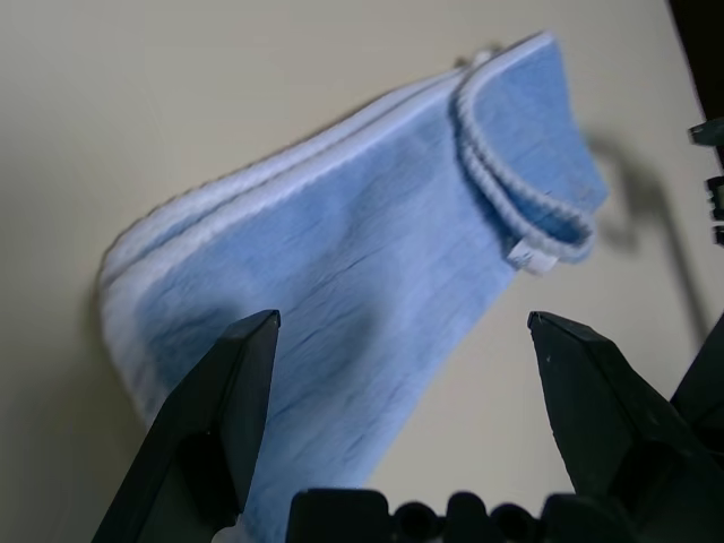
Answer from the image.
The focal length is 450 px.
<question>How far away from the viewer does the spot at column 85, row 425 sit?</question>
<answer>134 millimetres</answer>
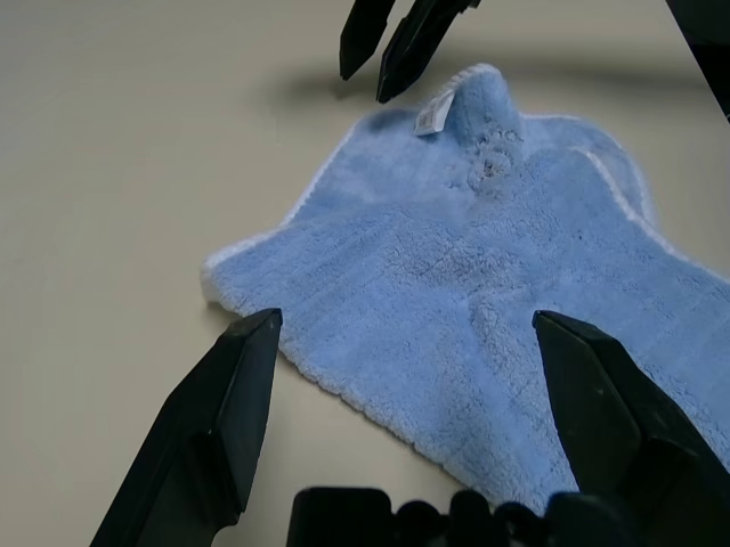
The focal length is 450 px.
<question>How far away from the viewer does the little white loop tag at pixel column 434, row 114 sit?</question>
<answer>230 millimetres</answer>
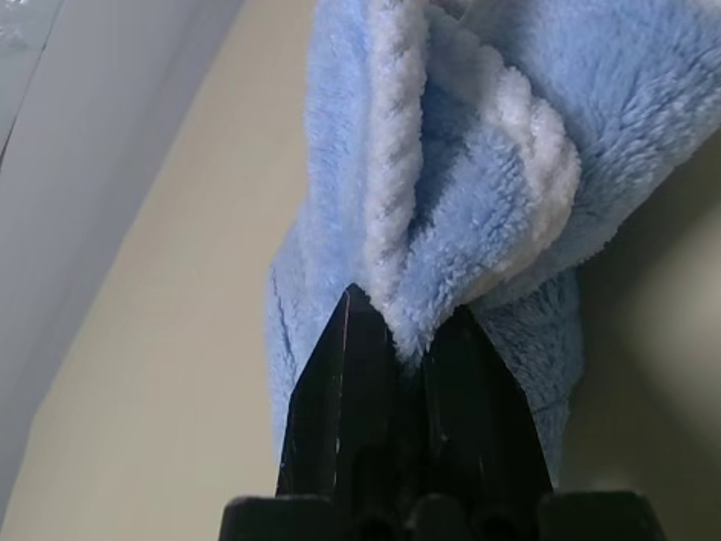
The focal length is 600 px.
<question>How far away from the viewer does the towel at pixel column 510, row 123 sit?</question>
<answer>101 millimetres</answer>
